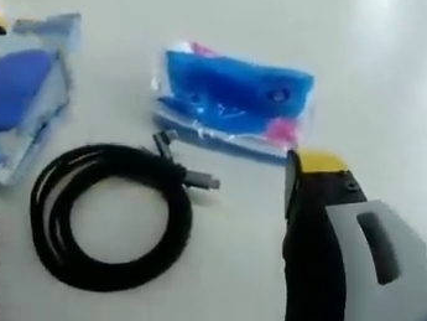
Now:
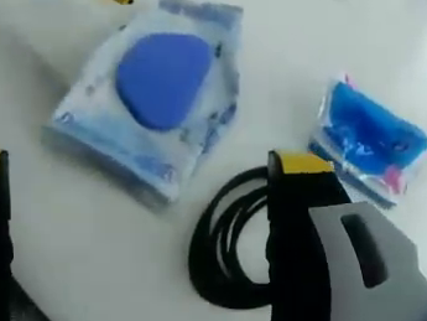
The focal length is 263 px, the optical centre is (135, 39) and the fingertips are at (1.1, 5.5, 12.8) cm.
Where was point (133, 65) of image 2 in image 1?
out of view
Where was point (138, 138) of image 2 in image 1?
out of view
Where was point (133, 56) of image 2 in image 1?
out of view
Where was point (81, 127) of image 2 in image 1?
out of view
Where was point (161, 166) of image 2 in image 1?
out of view
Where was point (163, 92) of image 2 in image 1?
[4, 100]
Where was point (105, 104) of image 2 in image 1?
out of view
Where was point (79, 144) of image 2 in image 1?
out of view
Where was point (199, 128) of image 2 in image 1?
[31, 123]
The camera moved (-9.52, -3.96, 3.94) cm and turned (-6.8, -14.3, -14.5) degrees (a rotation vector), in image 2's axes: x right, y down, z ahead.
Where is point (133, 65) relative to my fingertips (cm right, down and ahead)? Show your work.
In image 1: out of view, so can't triangulate
Depth ≈ 23.2 cm
Right of the camera = (x − centre x) × depth ÷ focal length = (133 − 135) × 23.2 ÷ 263 = -0.2 cm
Down from the camera = (y − centre y) × depth ÷ focal length = (65 − 39) × 23.2 ÷ 263 = 2.3 cm
From the fingertips = (right, down, depth) − fingertips = (-0.2, 2.3, 23.2) − (1.1, 5.5, 12.8) = (-1.3, -3.2, 10.4) cm
Would the fingertips close on that exact spot? no
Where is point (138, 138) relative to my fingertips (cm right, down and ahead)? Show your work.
In image 1: out of view, so can't triangulate
Depth ≈ 18.3 cm
Right of the camera ≈ 0.2 cm
Down from the camera ≈ 7.2 cm
From the fingertips = (right, down, depth) − fingertips = (0.2, 7.2, 18.3) − (1.1, 5.5, 12.8) = (-0.9, 1.7, 5.5) cm
Would the fingertips close on that exact spot? no
